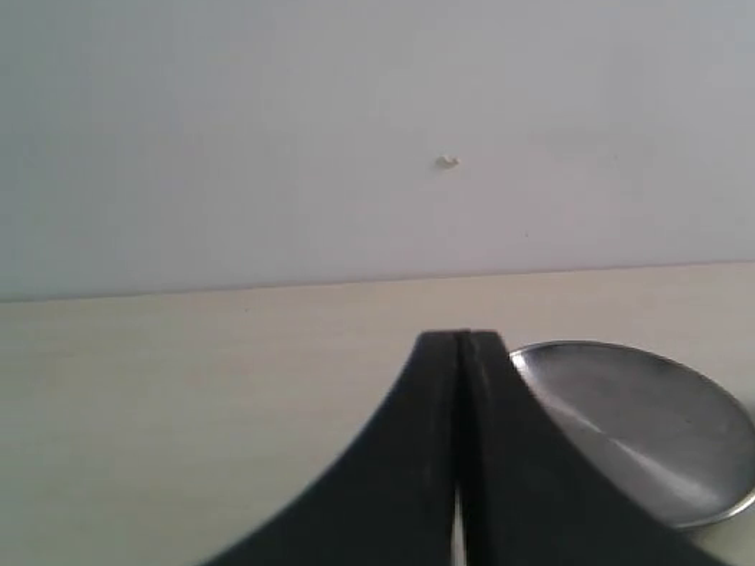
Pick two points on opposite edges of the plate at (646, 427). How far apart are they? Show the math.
Actual size ≈ 19.0 cm
Opposite edges: (550, 342), (752, 503)
Size in the image = √((752 - 550)² + (503 - 342)²) = 258 px
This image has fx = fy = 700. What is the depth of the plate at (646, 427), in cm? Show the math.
Depth = focal length · actual size / size in the image = 700 · 19.0 / 258 = 51.6 cm
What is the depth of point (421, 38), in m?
0.631
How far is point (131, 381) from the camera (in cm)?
53.9
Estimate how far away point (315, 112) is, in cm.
63.8
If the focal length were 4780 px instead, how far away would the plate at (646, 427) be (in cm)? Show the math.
Depth = focal length · actual size / size in the image = 4780 · 19.0 / 258 = 352.0 cm
